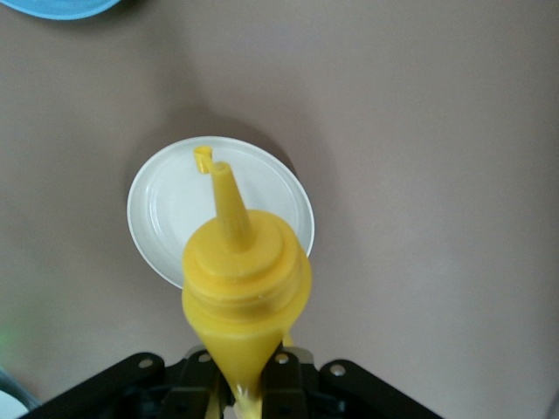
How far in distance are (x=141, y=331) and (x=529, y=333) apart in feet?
1.83

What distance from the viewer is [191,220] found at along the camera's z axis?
1.238 ft

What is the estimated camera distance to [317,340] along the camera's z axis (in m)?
0.49

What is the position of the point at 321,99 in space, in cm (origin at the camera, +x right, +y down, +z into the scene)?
(3.8, -10.5, 31.8)

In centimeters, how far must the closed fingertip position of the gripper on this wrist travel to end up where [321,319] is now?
32.2

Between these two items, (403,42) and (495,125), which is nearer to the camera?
(403,42)

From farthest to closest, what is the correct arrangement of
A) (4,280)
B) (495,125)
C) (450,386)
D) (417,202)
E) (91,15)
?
(450,386) → (4,280) → (417,202) → (495,125) → (91,15)

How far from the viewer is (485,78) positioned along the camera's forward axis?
1.009ft

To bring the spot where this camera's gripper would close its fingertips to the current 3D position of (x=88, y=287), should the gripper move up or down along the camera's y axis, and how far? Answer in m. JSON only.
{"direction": "down", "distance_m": 0.040}

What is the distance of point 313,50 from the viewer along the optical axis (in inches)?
11.66

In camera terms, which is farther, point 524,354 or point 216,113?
point 524,354

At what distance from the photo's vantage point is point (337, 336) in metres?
0.48

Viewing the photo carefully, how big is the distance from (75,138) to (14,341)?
35.7 cm

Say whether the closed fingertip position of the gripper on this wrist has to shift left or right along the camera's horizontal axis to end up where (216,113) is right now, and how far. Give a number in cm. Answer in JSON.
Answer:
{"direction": "left", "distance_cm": 5.2}

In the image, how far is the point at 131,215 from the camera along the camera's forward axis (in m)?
0.35

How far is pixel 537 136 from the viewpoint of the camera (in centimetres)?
33.5

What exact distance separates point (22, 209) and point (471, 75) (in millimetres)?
486

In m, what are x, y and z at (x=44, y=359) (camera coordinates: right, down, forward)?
(-0.362, 0.226, 0.510)

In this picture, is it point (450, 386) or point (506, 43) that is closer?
point (506, 43)

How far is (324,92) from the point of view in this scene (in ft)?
1.03

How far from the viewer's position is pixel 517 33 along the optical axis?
0.950 feet

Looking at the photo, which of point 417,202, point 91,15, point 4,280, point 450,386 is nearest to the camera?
point 91,15

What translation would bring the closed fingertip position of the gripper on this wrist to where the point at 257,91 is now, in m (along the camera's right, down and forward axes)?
(-0.012, -0.171, 0.149)

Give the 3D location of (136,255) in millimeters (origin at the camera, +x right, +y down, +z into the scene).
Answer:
(-176, 54, 410)

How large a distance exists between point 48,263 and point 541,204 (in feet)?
1.92

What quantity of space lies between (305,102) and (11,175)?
1.044 ft

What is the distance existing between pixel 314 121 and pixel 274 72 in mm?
59
